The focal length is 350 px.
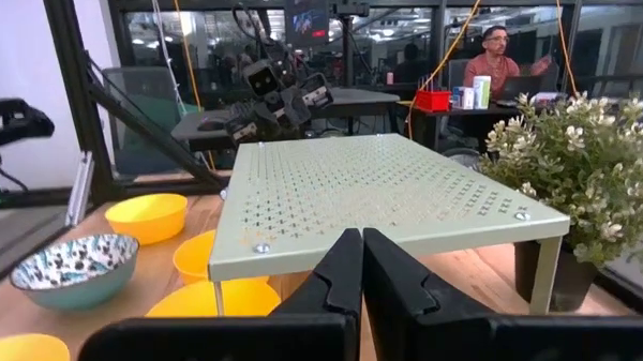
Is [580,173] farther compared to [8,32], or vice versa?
[8,32]

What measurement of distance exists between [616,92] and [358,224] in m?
4.550

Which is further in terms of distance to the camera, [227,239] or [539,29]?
[539,29]

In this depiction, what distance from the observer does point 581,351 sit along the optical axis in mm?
36

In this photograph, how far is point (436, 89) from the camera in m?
2.733

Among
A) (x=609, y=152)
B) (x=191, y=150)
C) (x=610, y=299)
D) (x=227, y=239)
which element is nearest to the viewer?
(x=227, y=239)

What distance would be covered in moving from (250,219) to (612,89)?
4557mm

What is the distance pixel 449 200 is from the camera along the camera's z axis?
0.850 ft

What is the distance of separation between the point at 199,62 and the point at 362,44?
1.544 m

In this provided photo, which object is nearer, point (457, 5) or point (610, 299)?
point (610, 299)

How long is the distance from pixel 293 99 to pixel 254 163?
8.40 inches

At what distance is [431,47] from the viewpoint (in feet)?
10.405

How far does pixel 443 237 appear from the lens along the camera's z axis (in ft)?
0.691

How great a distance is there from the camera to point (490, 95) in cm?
260.5

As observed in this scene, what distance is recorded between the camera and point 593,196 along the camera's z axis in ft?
0.874

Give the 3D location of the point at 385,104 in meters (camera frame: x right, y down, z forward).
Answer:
(0.229, -0.272, 1.247)

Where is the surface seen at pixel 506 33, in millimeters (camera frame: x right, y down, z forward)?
(1426, -1134, 2644)

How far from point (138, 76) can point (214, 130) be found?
7.516 feet

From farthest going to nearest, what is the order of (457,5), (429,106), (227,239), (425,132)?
1. (457,5)
2. (425,132)
3. (429,106)
4. (227,239)

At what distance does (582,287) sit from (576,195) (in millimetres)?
119

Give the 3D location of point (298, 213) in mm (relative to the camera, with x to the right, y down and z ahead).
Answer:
(-16, 24, 252)

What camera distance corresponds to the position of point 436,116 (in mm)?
2391

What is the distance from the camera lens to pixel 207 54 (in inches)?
131.34
